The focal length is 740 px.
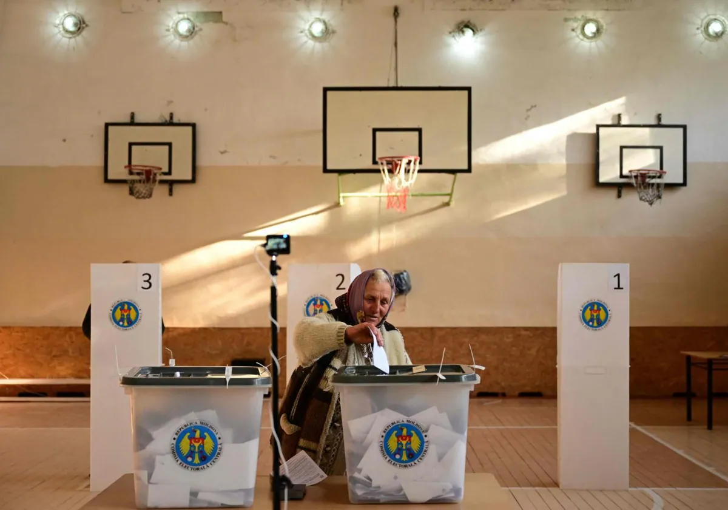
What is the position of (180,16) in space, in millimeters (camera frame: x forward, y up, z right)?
(8406, 2719, -2090)

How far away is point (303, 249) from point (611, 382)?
435 cm

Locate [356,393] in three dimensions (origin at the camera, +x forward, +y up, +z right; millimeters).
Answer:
(1884, -354, -19)

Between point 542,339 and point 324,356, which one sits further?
point 542,339

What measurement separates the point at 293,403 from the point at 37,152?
692 cm

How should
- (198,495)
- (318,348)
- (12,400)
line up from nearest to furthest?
(198,495) < (318,348) < (12,400)

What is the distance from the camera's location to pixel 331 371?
8.34ft

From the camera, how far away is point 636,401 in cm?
816

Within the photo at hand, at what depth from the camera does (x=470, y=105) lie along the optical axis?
7.55 meters

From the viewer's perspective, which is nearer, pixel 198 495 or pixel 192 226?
pixel 198 495

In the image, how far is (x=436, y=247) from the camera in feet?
27.5

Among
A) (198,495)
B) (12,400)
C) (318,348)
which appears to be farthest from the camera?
(12,400)

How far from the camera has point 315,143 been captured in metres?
8.38

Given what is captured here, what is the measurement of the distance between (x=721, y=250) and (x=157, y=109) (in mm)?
6562

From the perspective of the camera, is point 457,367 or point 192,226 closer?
point 457,367

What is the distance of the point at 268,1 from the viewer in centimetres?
840

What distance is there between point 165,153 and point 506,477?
17.2ft

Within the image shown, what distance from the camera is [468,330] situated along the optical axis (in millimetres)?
8352

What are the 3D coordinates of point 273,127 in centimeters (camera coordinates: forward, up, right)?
(839, 145, -103)

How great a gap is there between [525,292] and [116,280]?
495 centimetres

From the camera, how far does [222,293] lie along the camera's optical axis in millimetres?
8344

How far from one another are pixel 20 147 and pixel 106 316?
4.52 metres

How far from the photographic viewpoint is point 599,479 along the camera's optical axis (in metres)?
4.75
